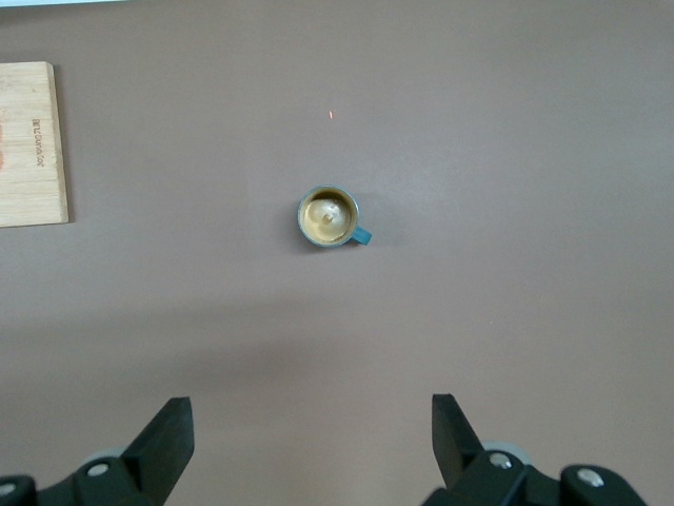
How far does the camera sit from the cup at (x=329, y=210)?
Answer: ~0.631 m.
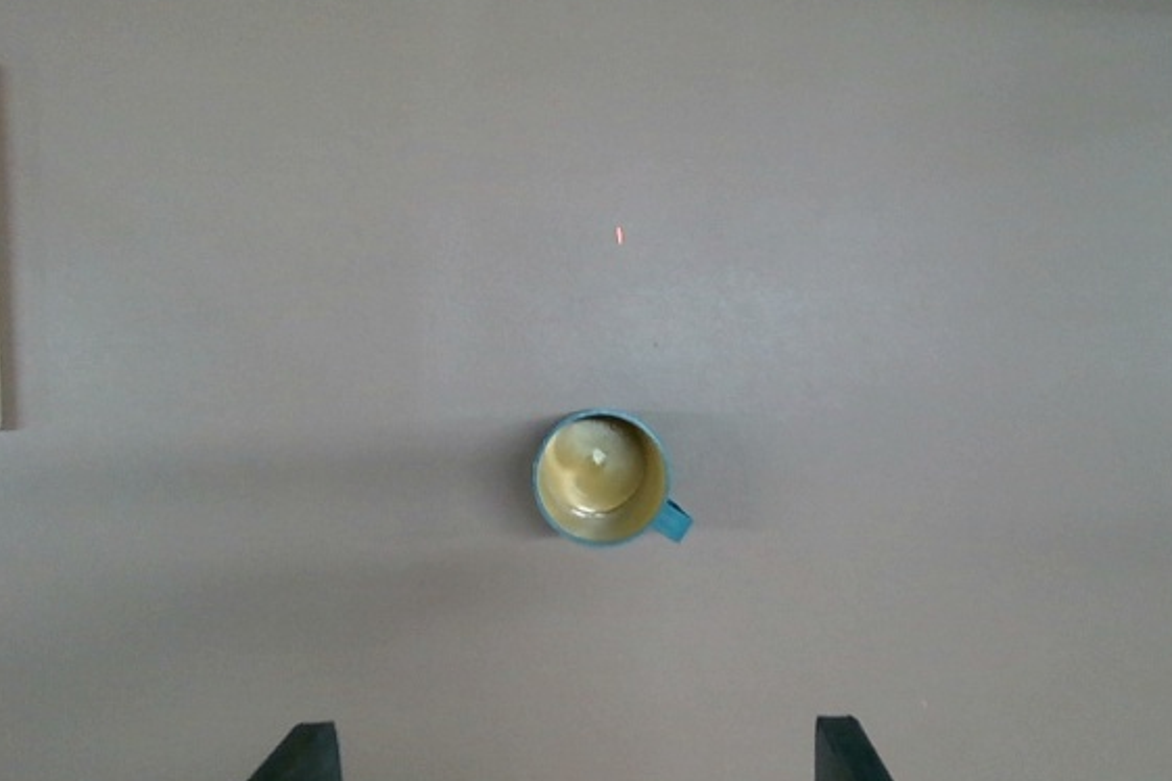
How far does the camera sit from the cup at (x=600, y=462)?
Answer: ~0.571 m.
